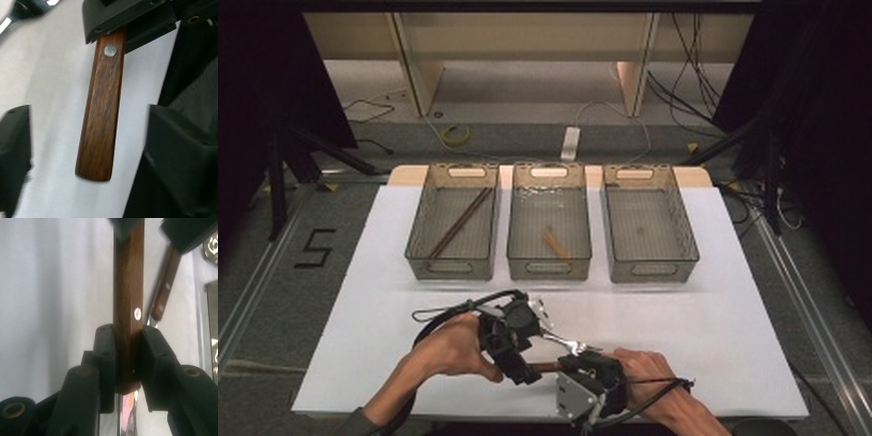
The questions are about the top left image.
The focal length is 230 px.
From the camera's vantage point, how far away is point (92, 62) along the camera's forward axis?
0.559 ft

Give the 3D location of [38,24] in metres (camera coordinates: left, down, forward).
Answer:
(0.050, -0.061, 0.158)

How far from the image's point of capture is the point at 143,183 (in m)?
0.183

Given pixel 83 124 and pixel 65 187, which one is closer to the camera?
pixel 83 124

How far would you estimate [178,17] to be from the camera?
0.123m

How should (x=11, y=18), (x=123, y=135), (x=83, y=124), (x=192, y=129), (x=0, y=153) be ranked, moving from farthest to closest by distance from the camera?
(x=123, y=135)
(x=11, y=18)
(x=83, y=124)
(x=192, y=129)
(x=0, y=153)

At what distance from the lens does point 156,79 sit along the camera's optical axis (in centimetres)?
18.6

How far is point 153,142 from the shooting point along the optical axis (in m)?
0.104

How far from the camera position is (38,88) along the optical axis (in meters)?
0.158

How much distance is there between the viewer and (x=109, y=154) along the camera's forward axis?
0.343 feet

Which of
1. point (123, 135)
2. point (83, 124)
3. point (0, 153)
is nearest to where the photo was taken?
point (0, 153)

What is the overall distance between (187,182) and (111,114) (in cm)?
4.2

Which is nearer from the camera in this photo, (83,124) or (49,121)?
(83,124)

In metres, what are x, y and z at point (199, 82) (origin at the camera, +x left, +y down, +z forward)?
(-0.093, -0.028, 0.261)

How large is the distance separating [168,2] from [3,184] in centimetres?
11.1

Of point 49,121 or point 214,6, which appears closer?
point 214,6

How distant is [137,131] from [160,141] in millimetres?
84

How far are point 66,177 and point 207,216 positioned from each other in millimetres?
108

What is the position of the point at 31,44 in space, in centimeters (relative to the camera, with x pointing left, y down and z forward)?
(5.5, -4.6, 15.7)

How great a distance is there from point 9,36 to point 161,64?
0.116m

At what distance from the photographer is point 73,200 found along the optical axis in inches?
6.47

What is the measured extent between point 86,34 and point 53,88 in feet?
0.189

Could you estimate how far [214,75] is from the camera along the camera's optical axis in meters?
0.266
